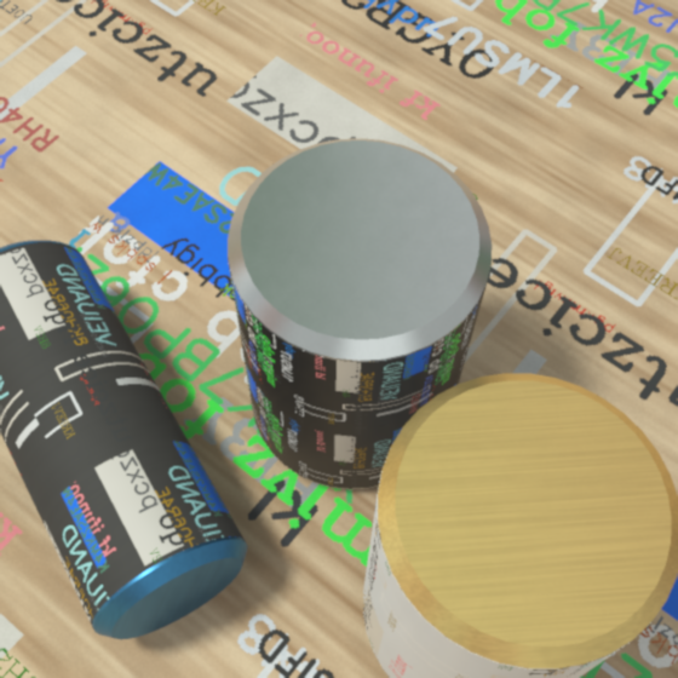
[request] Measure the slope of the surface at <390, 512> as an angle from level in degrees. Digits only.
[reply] 43
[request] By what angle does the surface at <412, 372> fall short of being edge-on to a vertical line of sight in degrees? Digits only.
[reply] 0
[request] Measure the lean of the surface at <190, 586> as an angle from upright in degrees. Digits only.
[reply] 0
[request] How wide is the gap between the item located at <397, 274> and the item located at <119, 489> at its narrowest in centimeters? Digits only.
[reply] 2.5
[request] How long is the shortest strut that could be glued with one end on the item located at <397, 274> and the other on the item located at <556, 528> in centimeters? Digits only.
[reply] 1.3
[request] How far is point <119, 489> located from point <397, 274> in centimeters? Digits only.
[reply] 10.7
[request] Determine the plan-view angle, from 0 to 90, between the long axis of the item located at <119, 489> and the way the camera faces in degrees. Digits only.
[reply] 32
